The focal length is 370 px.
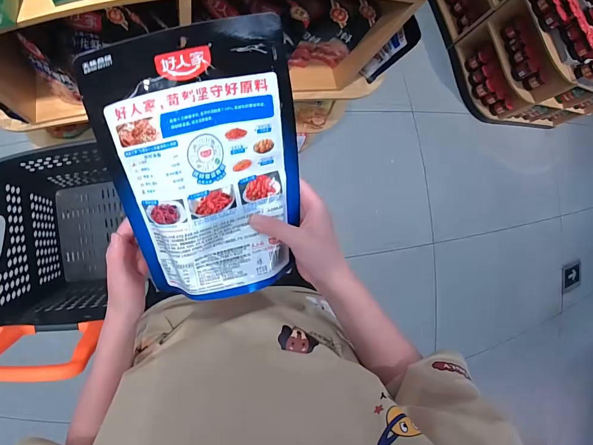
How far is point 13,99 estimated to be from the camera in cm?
52.4

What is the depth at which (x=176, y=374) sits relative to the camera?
295 millimetres

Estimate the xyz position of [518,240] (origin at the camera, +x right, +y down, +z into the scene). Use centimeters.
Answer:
(133.5, 10.6, 188.0)

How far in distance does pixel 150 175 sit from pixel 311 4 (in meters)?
0.440

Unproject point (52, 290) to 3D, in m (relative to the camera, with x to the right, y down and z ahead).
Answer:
(-0.777, 0.233, 0.994)

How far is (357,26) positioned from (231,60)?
446 mm

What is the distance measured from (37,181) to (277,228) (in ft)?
3.512

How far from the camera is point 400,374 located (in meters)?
0.382

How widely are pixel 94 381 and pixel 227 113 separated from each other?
312 mm

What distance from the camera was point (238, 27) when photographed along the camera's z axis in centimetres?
27.9

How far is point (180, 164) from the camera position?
307mm

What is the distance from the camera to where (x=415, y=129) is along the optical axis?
1.729m

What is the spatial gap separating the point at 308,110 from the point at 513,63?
1.257 metres

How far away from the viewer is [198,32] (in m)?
0.270

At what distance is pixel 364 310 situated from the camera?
0.373 m

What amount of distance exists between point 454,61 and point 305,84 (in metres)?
1.546

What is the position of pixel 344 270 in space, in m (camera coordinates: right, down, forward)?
(0.048, 0.046, 0.361)

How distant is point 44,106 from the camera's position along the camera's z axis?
652 mm
